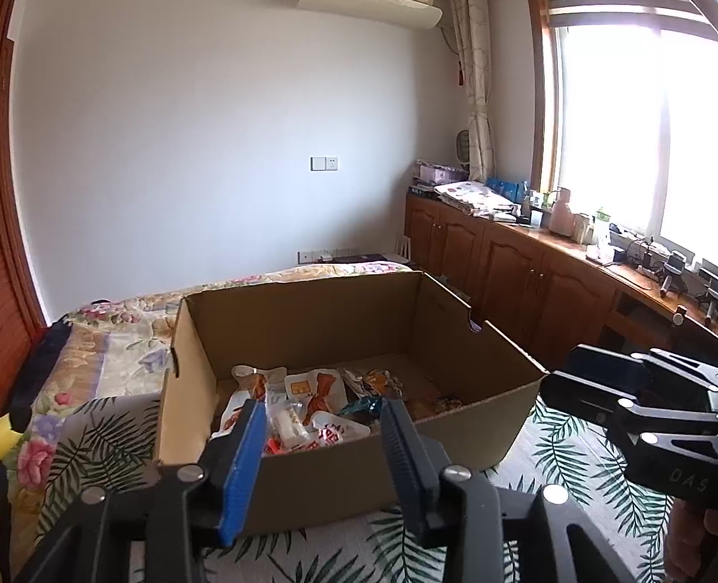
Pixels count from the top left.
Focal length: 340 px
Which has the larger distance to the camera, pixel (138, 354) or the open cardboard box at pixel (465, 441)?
pixel (138, 354)
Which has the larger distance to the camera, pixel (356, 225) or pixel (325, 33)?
pixel (356, 225)
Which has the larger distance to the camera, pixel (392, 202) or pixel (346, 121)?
pixel (392, 202)
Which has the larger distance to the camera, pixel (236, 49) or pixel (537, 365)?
pixel (236, 49)
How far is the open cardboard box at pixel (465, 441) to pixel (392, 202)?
211 cm
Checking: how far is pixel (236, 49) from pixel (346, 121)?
79 cm
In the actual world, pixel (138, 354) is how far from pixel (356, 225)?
163 cm
